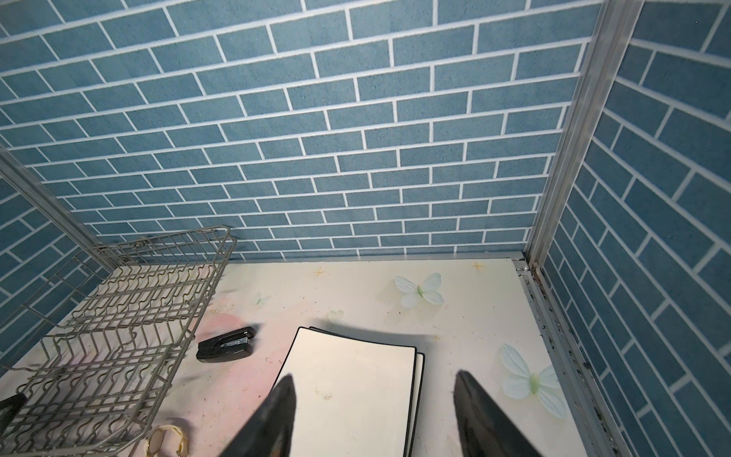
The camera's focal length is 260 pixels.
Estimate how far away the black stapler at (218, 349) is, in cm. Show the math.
Actual size ≈ 10.2 cm
Edge pixels: (196, 356), (249, 341)
Size in pixels = √((249 - 196)² + (356 - 341)²) = 55 px
Distance from the camera = focal length × actual size / size in pixels = 260 × 10.2 / 55 = 48.2 cm
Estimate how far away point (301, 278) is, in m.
0.642
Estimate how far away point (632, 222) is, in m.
0.360
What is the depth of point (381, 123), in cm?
47.7
